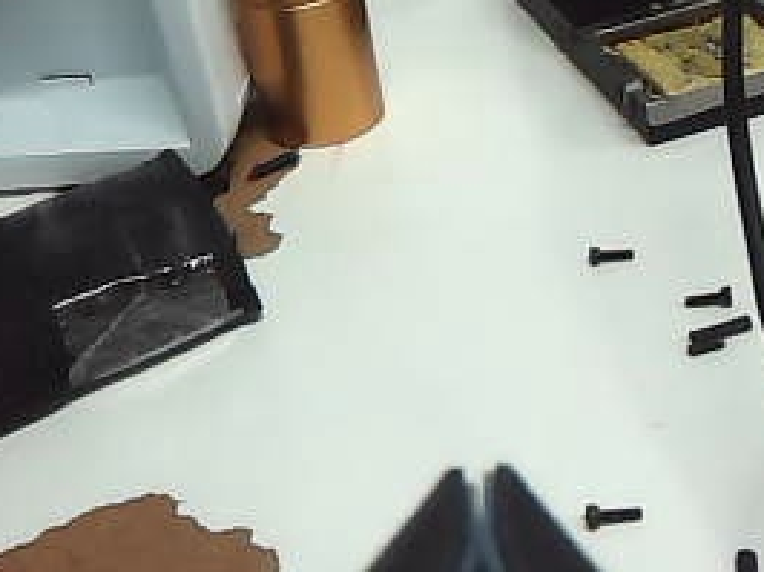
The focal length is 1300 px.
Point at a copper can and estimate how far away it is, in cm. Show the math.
Position in the image: (303, 18)
Edge pixels: (245, 52), (369, 30)
Apparent size = √((369 − 245)² + (52 − 30)²) = 126 px
Real size ≈ 4.4 cm
Distance = focal length × real size / apparent size = 1300 × 4.4 / 126 = 45.4 cm
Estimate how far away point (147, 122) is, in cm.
45.7
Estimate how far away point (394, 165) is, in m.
0.454
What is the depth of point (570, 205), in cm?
41.8
